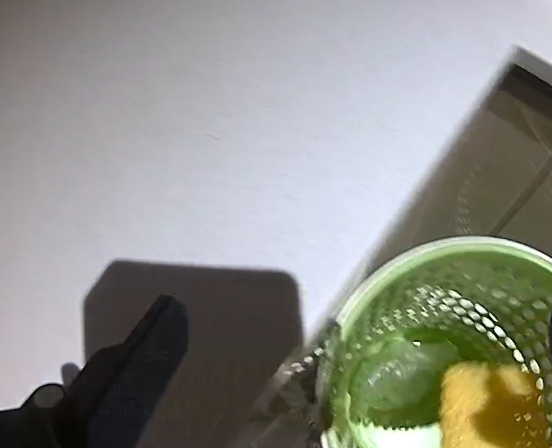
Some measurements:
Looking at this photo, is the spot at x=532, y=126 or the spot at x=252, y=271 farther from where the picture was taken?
the spot at x=532, y=126
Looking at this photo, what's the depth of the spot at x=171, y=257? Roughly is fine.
20 cm
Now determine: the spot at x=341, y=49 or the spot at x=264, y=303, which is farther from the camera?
the spot at x=341, y=49
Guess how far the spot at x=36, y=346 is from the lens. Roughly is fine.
19 cm
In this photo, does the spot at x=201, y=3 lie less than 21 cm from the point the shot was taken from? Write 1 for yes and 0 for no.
0
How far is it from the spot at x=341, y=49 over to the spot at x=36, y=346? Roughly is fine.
24 cm
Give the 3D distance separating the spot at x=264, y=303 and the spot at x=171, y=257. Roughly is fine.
5 cm
